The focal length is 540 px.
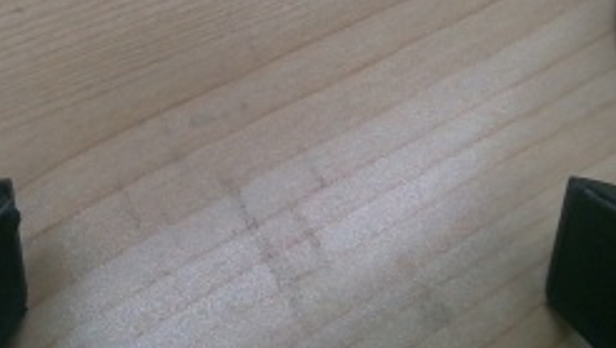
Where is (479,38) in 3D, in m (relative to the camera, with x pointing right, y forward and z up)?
(0.037, 0.126, 0.030)

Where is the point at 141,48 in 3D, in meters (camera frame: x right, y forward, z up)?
(-0.036, 0.113, 0.027)

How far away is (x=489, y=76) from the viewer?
12.1 cm

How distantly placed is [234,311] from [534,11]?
0.315ft

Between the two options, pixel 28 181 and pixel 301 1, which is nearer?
pixel 28 181

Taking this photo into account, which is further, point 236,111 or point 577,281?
point 236,111

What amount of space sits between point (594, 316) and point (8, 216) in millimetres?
84

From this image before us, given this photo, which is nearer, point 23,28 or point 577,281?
point 577,281

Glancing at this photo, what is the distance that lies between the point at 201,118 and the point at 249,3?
0.107ft

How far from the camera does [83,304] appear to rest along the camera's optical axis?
8.9cm

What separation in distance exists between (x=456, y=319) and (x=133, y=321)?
0.180ft

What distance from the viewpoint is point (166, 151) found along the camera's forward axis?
0.103 metres

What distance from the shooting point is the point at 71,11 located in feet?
0.379

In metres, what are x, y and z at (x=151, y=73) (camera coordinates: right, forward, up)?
(-0.033, 0.111, 0.021)

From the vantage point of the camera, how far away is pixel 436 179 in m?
0.108

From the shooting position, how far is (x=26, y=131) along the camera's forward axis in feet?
0.332

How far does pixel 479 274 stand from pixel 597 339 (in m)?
0.021

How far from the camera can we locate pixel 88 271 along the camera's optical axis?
9.1 cm

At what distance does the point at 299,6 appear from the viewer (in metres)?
0.124

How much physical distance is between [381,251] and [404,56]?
45 mm

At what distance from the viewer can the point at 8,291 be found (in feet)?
0.235
